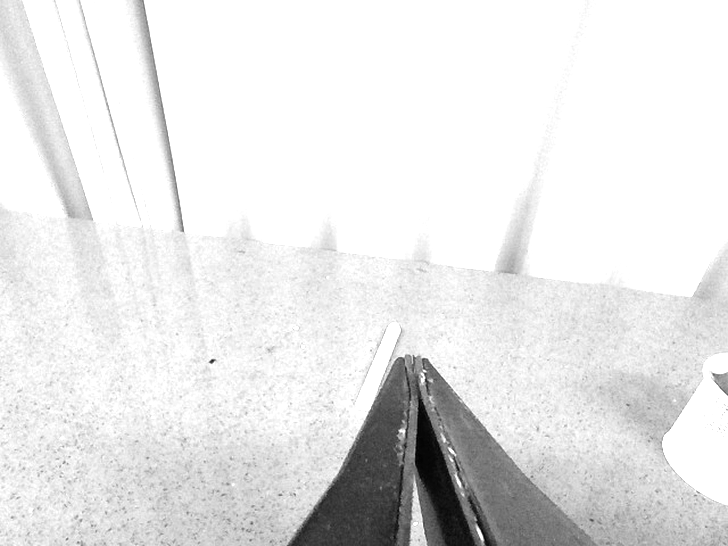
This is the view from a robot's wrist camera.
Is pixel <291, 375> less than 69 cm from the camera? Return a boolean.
True
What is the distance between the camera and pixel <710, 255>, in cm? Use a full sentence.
Seen from the camera, pixel <710, 255> lies at a depth of 62.5 cm.
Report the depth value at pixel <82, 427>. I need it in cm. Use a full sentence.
From the lens, pixel <82, 427> is about 40.9 cm away.
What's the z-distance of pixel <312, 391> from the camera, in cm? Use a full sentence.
Pixel <312, 391> appears at a camera distance of 45.8 cm.
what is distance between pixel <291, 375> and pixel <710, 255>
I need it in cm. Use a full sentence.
The segment joining pixel <291, 375> and pixel <710, 255> has a length of 59.2 cm.
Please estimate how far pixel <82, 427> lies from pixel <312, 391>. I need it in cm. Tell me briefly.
Straight-line distance, pixel <82, 427> to pixel <312, 391>: 21.1 cm.
